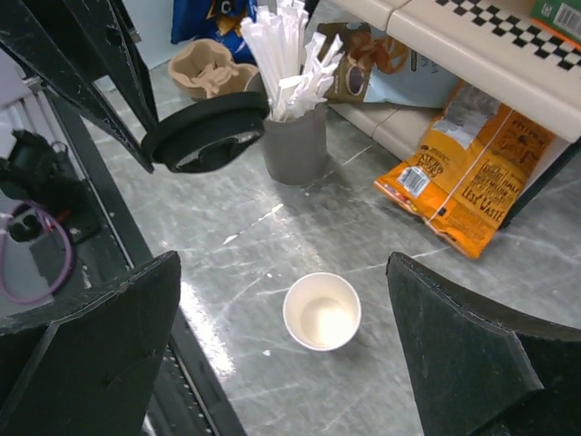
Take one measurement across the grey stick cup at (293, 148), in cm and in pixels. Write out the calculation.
Real size: about 9.9 cm
Edge pixels: (263, 156), (326, 141)
Size in pixels = sqrt((326 - 263)^2 + (156 - 141)^2) = 65 px
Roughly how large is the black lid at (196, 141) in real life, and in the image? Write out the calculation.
Real size: about 8.5 cm
Edge pixels: (152, 162), (268, 107)
Size in pixels = sqrt((268 - 152)^2 + (162 - 107)^2) = 128 px
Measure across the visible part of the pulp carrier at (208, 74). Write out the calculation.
Real size: about 11.1 cm
Edge pixels: (193, 99), (226, 48)
Size in pixels = sqrt((226 - 193)^2 + (99 - 48)^2) = 61 px
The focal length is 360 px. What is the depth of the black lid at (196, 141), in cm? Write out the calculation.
Distance = focal length * real size / size in pixels = 360 * 8.5 / 128 = 23.9 cm
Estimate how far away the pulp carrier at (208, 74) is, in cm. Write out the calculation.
Distance = focal length * real size / size in pixels = 360 * 11.1 / 61 = 65.5 cm
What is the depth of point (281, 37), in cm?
43.7
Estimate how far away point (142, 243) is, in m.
0.57
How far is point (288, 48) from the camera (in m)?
0.44
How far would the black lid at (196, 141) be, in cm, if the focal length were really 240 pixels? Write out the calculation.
Distance = focal length * real size / size in pixels = 240 * 8.5 / 128 = 15.9 cm
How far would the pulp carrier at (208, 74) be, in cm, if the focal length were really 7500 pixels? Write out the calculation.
Distance = focal length * real size / size in pixels = 7500 * 11.1 / 61 = 1364.8 cm
